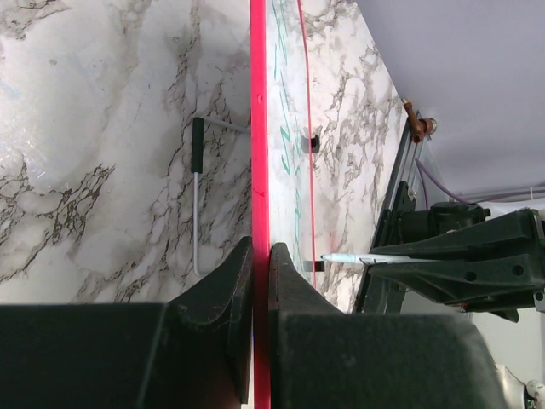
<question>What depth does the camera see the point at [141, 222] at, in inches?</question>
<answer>10.6in from the camera.</answer>
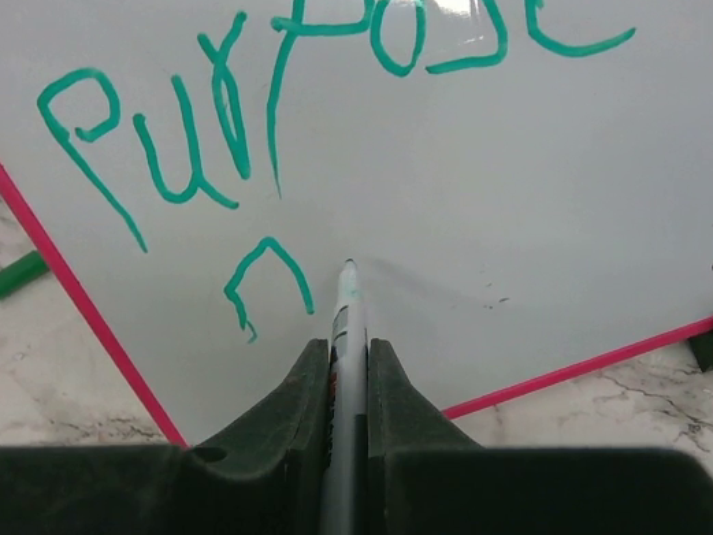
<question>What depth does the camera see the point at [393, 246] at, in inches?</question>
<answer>7.8in from the camera.</answer>
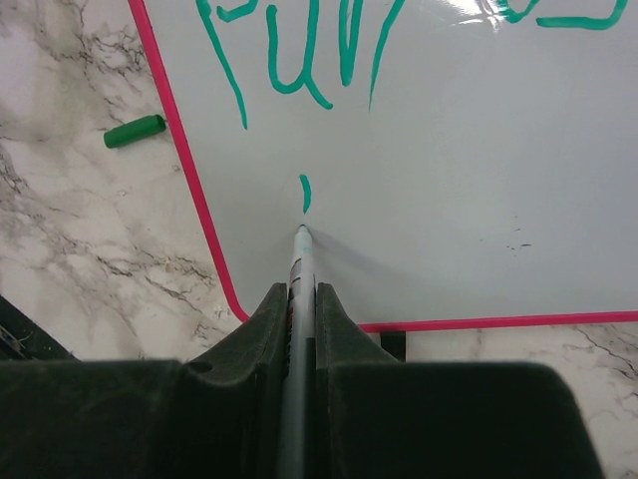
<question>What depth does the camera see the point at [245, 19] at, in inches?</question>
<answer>5.8in from the camera.</answer>
